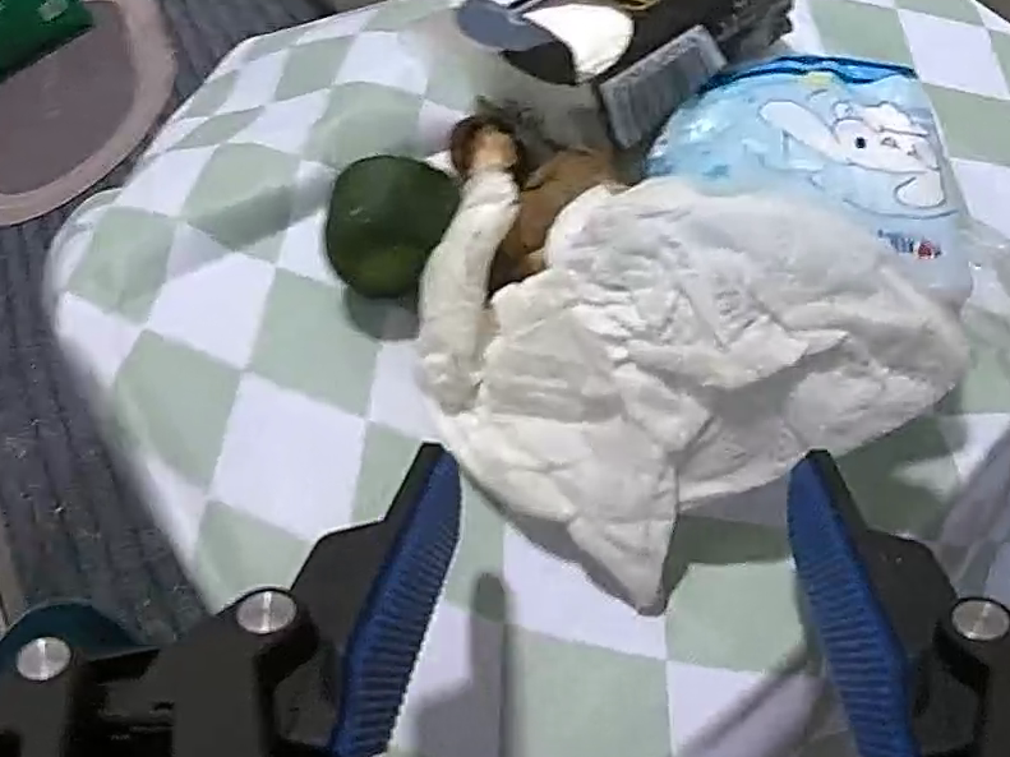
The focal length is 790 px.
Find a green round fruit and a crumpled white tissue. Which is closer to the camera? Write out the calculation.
Green round fruit: pixel (388, 225), depth ~ 15.8 cm
Crumpled white tissue: pixel (701, 365), depth ~ 12.5 cm
Depths: 12.5 < 15.8
Closer to the camera: crumpled white tissue
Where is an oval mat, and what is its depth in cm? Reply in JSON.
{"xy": [63, 110], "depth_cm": 86.9}
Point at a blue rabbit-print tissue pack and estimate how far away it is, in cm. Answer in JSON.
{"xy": [829, 174], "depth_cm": 14.3}
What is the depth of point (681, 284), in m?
0.128
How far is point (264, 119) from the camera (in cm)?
20.2
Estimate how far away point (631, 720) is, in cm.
11.5
